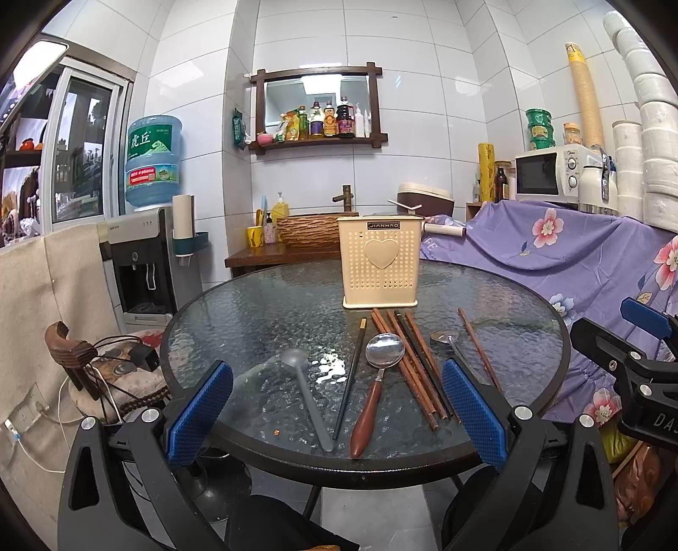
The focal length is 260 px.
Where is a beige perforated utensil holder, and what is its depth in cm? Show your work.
Pixel: (380, 247)
Edge pixels: (379, 216), (382, 307)
Apparent size = √((382 - 379)² + (307 - 216)²) = 91 px
Actual size ≈ 15.7 cm
Depth = focal length × actual size / apparent size = 260 × 15.7 / 91 = 44.9 cm
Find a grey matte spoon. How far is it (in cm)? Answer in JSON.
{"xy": [295, 358], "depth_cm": 31.2}
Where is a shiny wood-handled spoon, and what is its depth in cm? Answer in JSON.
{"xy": [384, 351], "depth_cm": 28.8}
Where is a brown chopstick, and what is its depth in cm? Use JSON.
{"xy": [467, 324], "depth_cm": 35.8}
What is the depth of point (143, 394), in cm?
35.8
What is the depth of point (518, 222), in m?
0.91
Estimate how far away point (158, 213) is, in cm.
74.7
